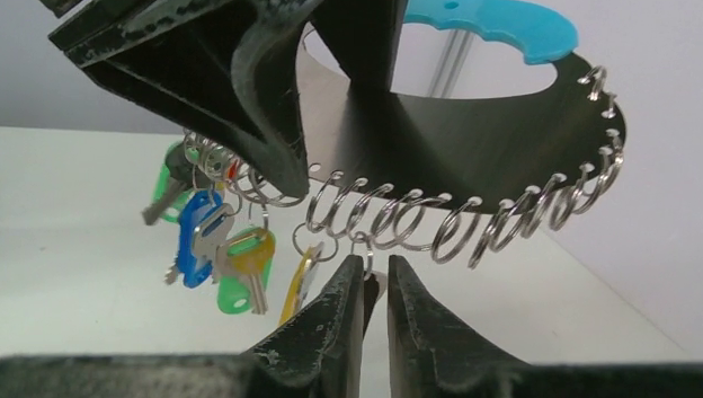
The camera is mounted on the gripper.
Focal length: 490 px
<question>From this vantage point, how far off is the point at x=514, y=158, in centimetres? Number only.</question>
<answer>15.6</answer>
<question>what's the real distance the point at x=374, y=176 to the point at x=650, y=194
Measure in centimetres. Number only.</question>
<answer>57.3</answer>
<question>What's the spatial distance between the point at x=620, y=62 and the point at x=116, y=105, in centimetres? Number only.</question>
<answer>68.1</answer>
<question>How far away from the viewer does the point at x=650, y=194 sit, in centimetres? Number only.</question>
<answer>59.3</answer>
